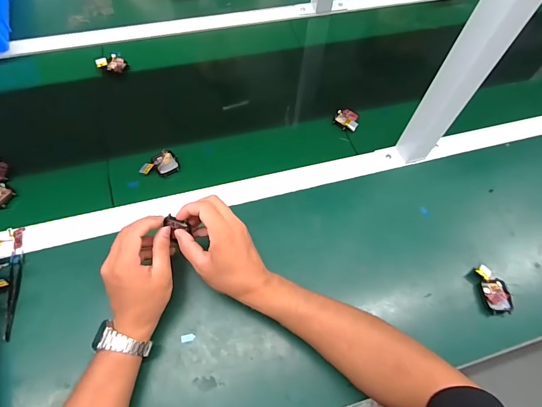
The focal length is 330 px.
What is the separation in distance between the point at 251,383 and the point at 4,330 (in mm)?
307

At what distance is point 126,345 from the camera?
36.4 cm

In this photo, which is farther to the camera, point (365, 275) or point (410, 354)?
point (365, 275)

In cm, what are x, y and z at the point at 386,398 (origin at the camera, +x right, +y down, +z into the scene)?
(12.2, 20.6, 35.2)

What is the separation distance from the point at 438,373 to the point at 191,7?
0.868 metres

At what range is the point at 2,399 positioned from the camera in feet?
1.270

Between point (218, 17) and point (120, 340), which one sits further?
point (218, 17)

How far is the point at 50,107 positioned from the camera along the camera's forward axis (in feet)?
3.863

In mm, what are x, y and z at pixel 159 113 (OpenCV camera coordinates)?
(-442, -359, 1326)

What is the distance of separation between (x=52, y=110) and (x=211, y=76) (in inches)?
22.83

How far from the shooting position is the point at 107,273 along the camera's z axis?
36.0 cm

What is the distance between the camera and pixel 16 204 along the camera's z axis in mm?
502

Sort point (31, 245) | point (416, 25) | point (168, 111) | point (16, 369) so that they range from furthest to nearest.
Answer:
point (168, 111) > point (416, 25) > point (31, 245) > point (16, 369)

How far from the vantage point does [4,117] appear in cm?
110.8

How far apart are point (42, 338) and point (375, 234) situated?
1.538ft

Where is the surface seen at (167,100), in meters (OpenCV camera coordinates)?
(-0.399, -0.399, 1.290)

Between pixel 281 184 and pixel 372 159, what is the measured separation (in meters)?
0.160

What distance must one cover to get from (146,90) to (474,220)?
1.189m

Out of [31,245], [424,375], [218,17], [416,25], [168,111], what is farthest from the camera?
[168,111]

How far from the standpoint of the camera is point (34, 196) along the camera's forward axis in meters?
0.512

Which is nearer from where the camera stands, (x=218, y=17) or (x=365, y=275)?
(x=365, y=275)

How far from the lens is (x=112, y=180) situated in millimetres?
525

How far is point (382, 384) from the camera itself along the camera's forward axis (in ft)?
1.155
